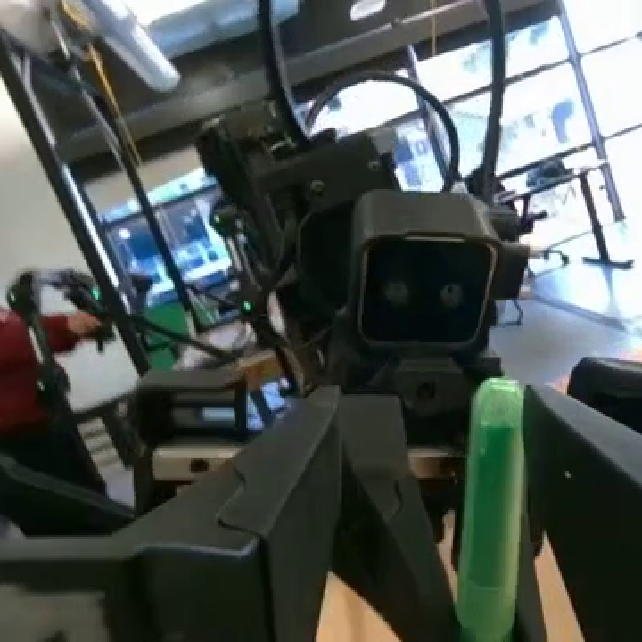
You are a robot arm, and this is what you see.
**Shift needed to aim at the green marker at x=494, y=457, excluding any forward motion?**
Right 1.0 cm and down 0.7 cm.

